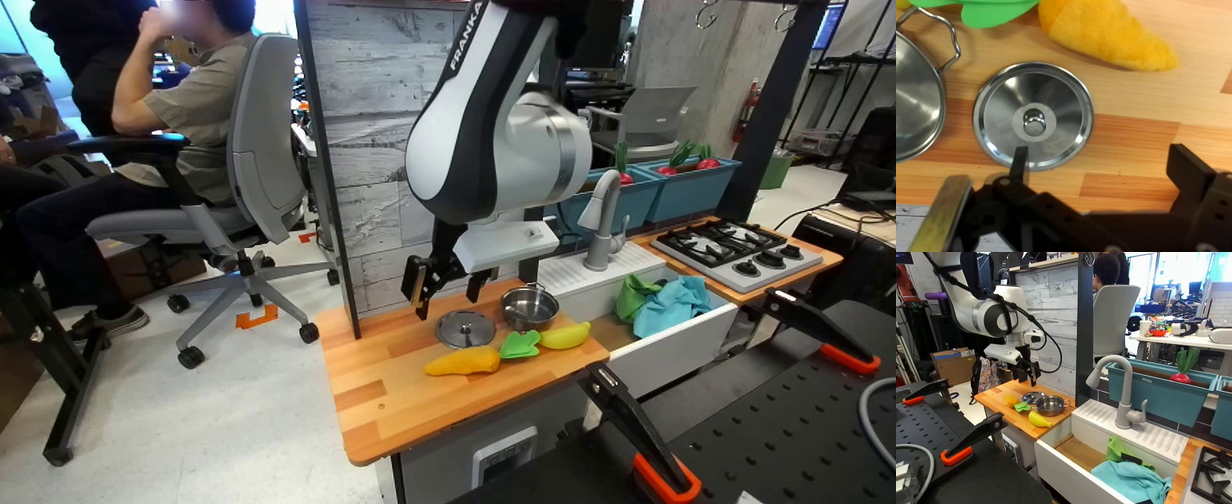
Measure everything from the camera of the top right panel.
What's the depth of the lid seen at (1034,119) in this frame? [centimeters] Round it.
The camera is separated from the lid seen at (1034,119) by 21 cm.
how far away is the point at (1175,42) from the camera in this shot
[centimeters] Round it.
From where the picture was taken, the point at (1175,42) is about 20 cm away.
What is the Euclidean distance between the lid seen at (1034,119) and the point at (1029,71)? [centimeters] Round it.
The vector from the lid seen at (1034,119) to the point at (1029,71) has a length of 4 cm.
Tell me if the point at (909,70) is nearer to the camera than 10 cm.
Nope.
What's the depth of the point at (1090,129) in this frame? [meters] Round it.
Looking through the camera, the point at (1090,129) is about 0.22 m away.
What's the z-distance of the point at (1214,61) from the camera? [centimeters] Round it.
The distance from the camera to the point at (1214,61) is 21 cm.
